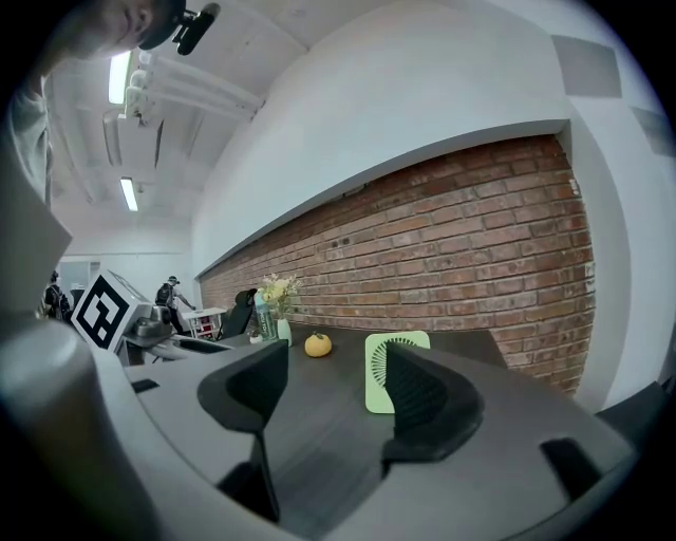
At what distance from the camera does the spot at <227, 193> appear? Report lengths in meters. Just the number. 1.458
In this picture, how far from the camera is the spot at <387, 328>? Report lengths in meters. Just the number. 0.666
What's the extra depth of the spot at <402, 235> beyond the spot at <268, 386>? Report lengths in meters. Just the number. 0.547
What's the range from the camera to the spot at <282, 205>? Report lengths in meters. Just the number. 0.859
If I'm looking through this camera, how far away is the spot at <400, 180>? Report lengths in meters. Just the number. 0.600
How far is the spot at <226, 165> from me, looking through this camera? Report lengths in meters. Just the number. 1.550
